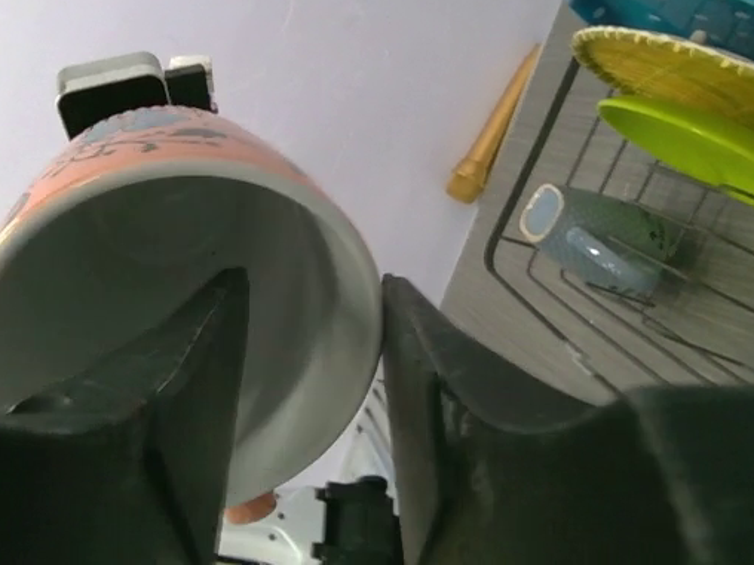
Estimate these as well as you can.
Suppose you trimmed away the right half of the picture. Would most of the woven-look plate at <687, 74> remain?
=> no
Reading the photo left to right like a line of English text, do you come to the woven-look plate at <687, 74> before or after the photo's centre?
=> after
